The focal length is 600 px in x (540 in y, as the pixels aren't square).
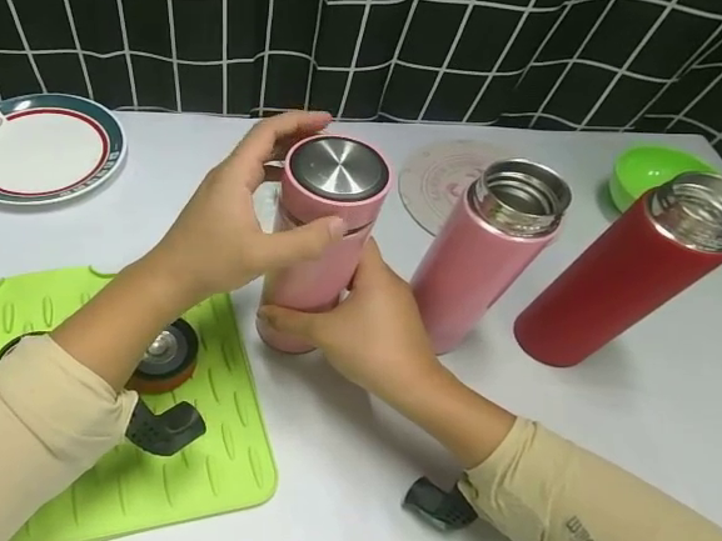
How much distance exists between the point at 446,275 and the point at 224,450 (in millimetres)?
220

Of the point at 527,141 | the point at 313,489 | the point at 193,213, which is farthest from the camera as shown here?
the point at 527,141

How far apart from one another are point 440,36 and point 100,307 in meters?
0.47

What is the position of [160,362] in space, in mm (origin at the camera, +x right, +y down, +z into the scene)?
(-154, 80, 448)

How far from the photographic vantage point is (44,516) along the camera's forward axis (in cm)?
39.2

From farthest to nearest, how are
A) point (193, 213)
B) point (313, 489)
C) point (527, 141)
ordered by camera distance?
1. point (527, 141)
2. point (313, 489)
3. point (193, 213)

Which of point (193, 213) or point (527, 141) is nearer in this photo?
point (193, 213)

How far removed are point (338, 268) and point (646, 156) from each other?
40.5 cm

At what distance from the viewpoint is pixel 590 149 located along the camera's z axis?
0.73 metres

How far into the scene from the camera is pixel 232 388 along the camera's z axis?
479mm

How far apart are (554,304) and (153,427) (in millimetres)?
338

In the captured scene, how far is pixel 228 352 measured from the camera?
496 mm

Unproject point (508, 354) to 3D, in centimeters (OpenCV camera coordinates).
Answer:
(12.6, 8.1, 56.2)

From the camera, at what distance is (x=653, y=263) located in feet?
1.45

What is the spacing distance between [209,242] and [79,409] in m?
0.12

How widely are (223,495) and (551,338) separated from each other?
0.30 metres

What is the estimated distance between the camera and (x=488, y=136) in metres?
0.73

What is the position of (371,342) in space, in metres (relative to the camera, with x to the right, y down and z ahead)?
(0.006, 0.052, 0.406)

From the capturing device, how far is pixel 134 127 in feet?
2.03

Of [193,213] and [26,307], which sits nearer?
[193,213]

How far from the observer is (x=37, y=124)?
1.917 ft

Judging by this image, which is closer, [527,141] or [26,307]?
[26,307]

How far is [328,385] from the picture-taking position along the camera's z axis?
506 mm
